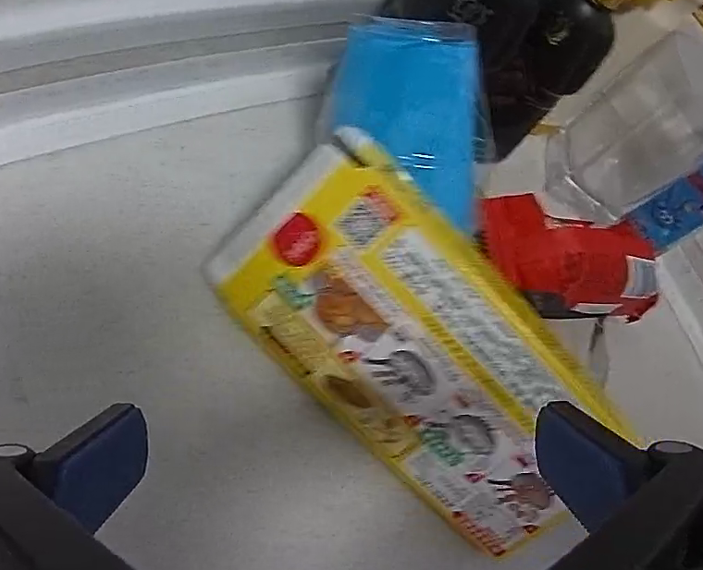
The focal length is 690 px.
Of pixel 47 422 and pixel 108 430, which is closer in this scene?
pixel 108 430

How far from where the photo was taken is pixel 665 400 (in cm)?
37.4

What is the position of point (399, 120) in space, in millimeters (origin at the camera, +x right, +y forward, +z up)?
(19, 261, 64)

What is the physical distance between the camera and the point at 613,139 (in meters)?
0.410

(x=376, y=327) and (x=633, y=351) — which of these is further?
(x=633, y=351)

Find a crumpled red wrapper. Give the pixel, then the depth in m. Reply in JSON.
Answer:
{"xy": [570, 258], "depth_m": 0.299}

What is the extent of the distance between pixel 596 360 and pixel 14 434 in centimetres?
28.7

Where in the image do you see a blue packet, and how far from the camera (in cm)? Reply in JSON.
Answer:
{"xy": [413, 101], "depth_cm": 25.8}

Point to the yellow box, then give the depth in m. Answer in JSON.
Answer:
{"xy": [422, 355], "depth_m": 0.245}

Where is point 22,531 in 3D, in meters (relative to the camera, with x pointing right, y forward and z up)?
(-0.039, 0.071, -0.030)

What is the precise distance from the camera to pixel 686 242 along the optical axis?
1.358 ft

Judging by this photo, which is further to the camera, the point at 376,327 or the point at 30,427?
the point at 376,327

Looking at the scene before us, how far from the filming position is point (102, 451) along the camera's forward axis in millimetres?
110

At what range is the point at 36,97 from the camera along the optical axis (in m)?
0.240

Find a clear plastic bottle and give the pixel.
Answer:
(653, 133)

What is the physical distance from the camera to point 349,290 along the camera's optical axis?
9.68 inches

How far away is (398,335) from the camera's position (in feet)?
0.806

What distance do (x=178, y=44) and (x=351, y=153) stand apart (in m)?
0.096

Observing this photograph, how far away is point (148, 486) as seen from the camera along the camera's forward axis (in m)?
0.219

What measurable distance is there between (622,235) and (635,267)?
1.8 cm

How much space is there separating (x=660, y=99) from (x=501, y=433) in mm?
262
